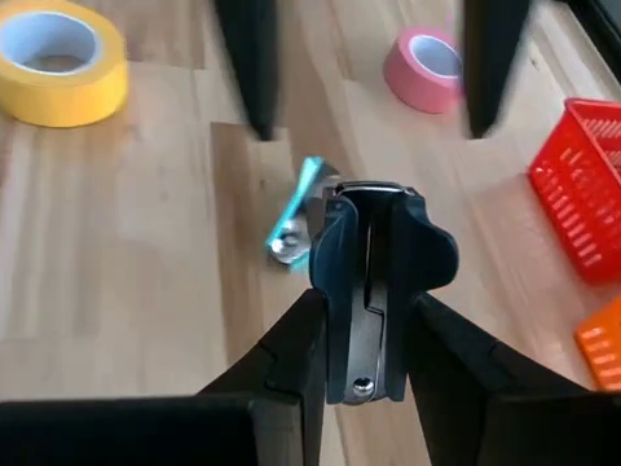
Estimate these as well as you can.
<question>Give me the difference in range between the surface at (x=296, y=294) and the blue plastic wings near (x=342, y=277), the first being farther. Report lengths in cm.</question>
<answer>10.9 cm</answer>
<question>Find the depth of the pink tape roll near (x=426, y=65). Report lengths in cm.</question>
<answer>29.7 cm</answer>
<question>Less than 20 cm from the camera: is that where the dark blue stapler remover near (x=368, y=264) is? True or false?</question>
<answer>True</answer>
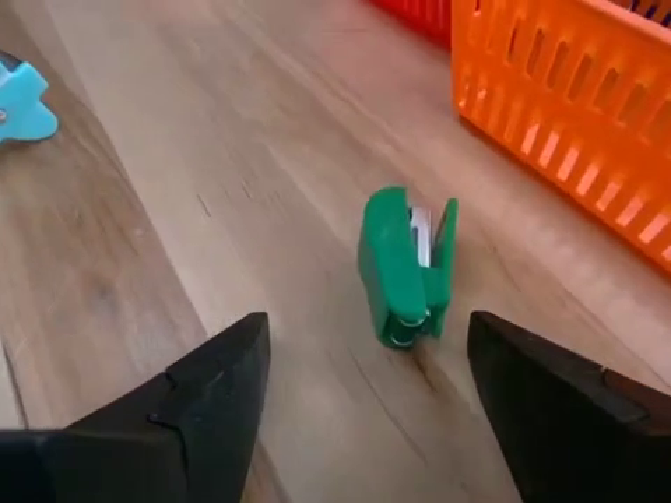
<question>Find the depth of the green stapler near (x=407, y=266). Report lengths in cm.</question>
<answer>10.7 cm</answer>
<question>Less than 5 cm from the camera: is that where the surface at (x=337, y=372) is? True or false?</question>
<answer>False</answer>
